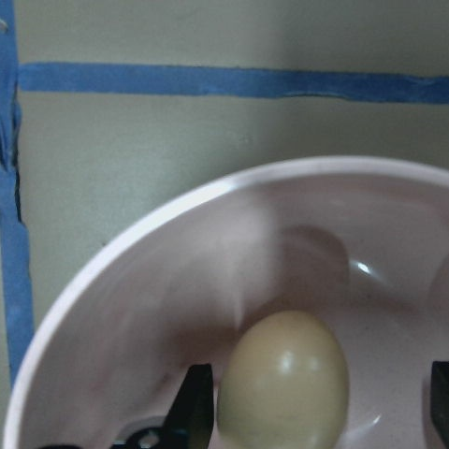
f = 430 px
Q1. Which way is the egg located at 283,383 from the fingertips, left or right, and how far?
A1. left 0.013 meters

